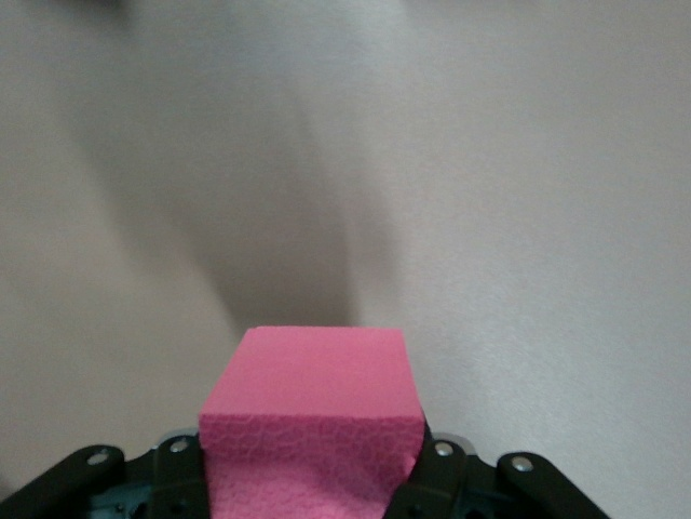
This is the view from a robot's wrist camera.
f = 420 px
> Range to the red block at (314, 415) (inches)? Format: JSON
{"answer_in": 4.4}
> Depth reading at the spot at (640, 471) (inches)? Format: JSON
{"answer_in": 9.0}
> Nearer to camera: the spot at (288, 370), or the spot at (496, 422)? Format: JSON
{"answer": "spot at (288, 370)"}
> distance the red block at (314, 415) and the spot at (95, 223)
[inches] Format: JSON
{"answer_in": 7.3}
